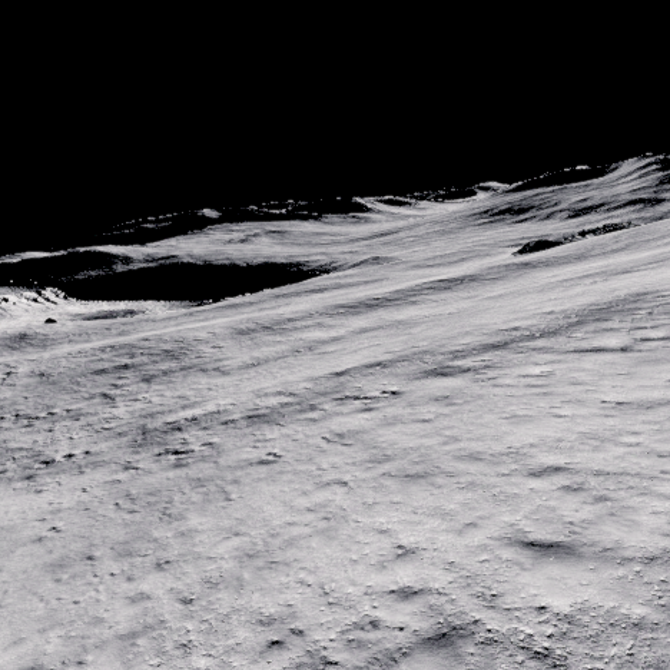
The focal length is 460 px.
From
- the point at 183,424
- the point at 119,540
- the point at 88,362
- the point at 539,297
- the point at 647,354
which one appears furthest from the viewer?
the point at 88,362

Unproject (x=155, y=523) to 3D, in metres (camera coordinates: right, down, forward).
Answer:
(-4.94, 5.29, 12.98)

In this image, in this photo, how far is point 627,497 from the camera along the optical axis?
26.6 ft

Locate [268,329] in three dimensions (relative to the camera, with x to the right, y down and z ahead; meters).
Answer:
(-6.65, -0.31, 48.52)

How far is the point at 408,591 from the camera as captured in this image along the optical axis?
7341 millimetres

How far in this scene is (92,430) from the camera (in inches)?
1073

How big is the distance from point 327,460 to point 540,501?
22.1 feet

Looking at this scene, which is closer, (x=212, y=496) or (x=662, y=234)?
(x=212, y=496)

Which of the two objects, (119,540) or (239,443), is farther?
(239,443)

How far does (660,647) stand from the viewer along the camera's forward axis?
511 centimetres

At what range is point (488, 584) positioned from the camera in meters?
6.97

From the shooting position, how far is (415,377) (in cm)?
2009

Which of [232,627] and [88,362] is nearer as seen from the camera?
[232,627]

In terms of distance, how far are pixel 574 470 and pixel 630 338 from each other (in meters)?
10.8

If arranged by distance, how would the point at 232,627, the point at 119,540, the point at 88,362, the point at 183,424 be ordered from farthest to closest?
1. the point at 88,362
2. the point at 183,424
3. the point at 119,540
4. the point at 232,627

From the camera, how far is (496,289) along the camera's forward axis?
45.4 m

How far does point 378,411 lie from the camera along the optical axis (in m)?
16.9

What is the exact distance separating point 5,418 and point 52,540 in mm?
24183

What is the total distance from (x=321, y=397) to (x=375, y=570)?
43.0 ft

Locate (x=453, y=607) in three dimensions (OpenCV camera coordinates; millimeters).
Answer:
(1852, 4282, 6718)

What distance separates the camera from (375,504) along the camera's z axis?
34.3 feet

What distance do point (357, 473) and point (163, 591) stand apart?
525cm

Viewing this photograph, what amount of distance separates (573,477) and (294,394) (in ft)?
51.0
